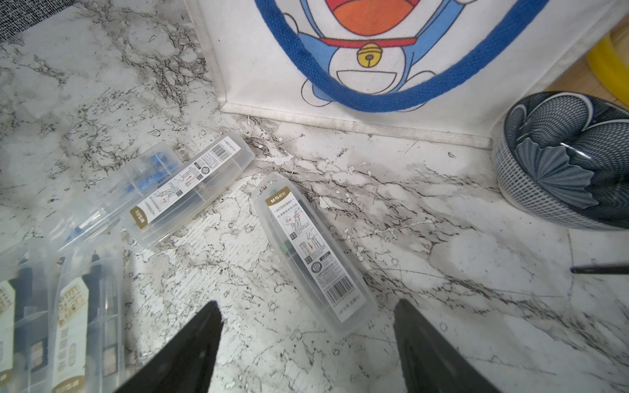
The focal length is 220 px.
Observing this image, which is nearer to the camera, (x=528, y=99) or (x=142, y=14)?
(x=528, y=99)

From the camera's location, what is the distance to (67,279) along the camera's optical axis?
0.19m

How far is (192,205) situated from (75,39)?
0.39m

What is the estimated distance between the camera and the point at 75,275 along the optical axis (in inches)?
7.37

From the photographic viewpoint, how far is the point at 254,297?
184mm

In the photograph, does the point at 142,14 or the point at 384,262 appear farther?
the point at 142,14

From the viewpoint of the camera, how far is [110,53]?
33.1cm

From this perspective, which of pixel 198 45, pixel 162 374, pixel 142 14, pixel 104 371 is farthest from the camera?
pixel 142 14

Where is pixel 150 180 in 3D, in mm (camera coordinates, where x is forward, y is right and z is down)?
(214, -152, -9)

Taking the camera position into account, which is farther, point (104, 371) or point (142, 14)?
point (142, 14)

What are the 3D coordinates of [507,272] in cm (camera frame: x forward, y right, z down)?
(18.4, 16.9, 6.4)

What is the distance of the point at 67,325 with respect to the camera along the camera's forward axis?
0.541 feet

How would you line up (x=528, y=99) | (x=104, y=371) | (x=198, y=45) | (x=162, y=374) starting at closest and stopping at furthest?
(x=162, y=374) → (x=104, y=371) → (x=528, y=99) → (x=198, y=45)

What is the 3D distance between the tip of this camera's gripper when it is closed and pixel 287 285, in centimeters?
9.6

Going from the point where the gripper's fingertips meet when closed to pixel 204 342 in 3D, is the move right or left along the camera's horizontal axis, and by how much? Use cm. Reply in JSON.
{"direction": "left", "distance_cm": 4.0}

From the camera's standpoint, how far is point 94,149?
255mm

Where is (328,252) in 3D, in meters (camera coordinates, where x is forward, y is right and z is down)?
(0.178, 0.018, 0.046)

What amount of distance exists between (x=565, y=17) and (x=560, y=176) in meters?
0.12

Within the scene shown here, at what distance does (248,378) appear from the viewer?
0.16 meters

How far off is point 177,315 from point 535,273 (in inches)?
11.70

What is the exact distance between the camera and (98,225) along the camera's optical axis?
0.676 ft

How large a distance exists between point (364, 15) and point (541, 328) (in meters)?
0.25

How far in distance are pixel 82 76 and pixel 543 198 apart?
53.1 centimetres

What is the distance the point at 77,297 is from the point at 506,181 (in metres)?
0.35

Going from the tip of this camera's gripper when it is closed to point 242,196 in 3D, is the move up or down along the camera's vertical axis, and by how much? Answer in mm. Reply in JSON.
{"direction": "up", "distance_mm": 45}

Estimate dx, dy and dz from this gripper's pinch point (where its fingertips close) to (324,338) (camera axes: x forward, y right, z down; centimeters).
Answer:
(7.4, 1.3, 5.6)

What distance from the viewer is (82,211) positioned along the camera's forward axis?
214 mm
